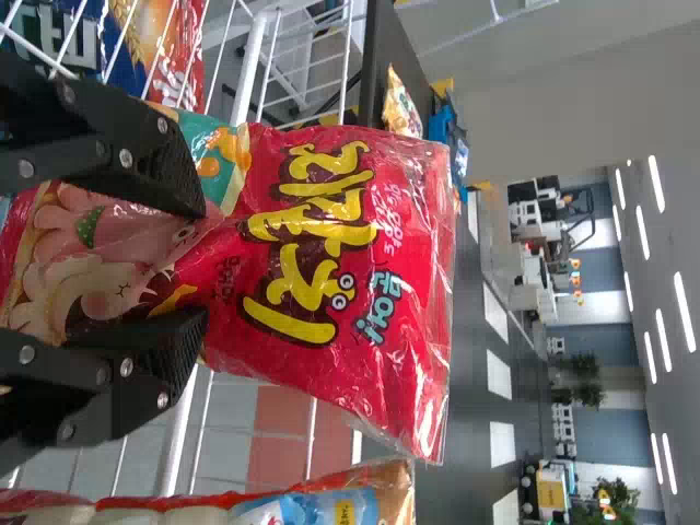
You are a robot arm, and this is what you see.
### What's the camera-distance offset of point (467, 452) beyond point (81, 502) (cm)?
Around 428.1 centimetres

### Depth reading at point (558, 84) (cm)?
Around 170.9 centimetres

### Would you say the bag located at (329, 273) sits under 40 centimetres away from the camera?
Yes

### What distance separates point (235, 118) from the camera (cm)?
Around 34.7 centimetres

